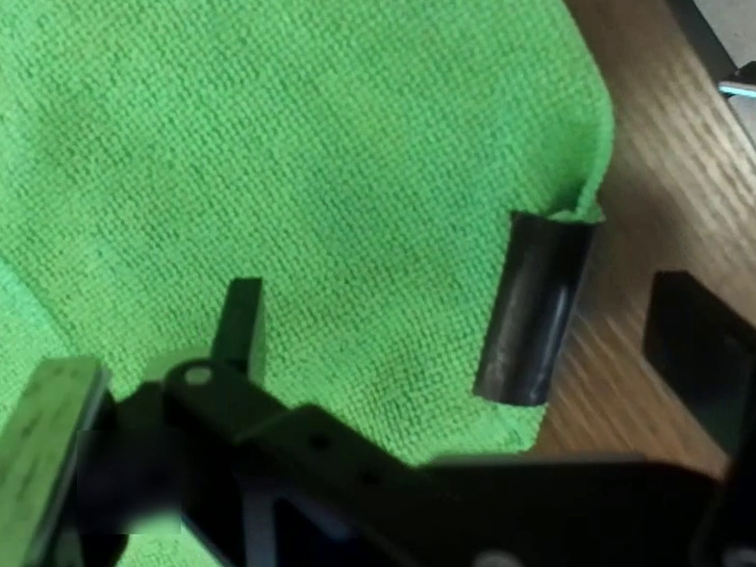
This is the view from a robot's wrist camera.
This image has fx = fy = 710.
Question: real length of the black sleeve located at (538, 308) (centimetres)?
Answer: 4.5

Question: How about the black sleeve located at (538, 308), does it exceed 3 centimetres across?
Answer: No.

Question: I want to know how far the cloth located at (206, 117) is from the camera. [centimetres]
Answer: 17.4

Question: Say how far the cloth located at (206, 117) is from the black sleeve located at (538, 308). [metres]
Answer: 0.091

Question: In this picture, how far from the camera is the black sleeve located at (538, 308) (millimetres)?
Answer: 161

